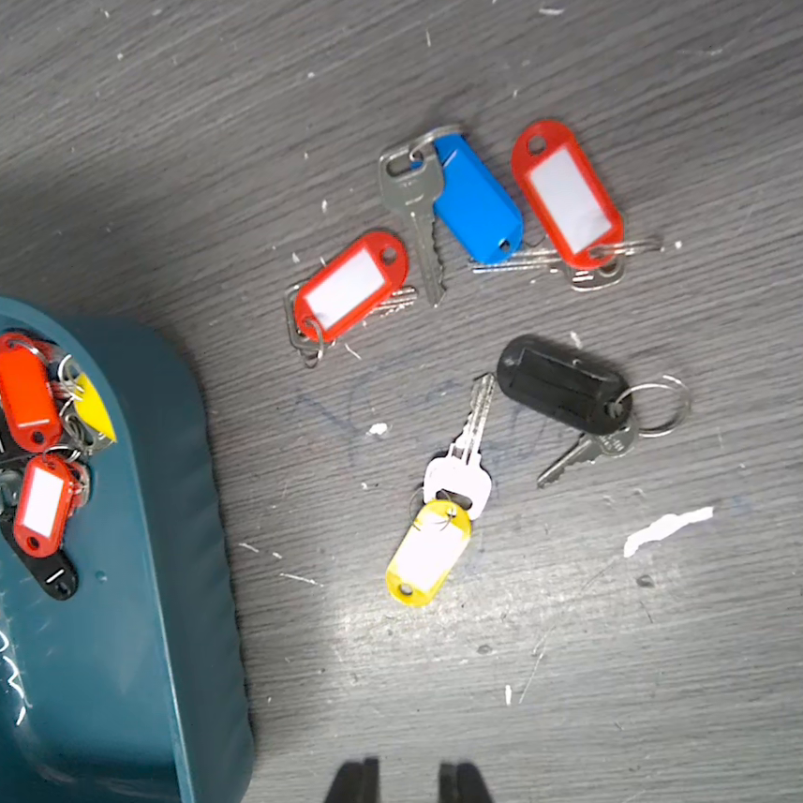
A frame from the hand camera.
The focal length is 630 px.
(1) Is it true that the tag located at column 580, row 219 is anywhere but the right half of the image?
Solution: no
(2) If the image were cropped to keep only x < width / 2, would the tag located at column 580, row 219 be cut out?
Solution: yes
(3) A hand reaching in from which edge of the photo is less likely to knock the black-tagged key located at column 549, row 375, right or left?
Solution: left
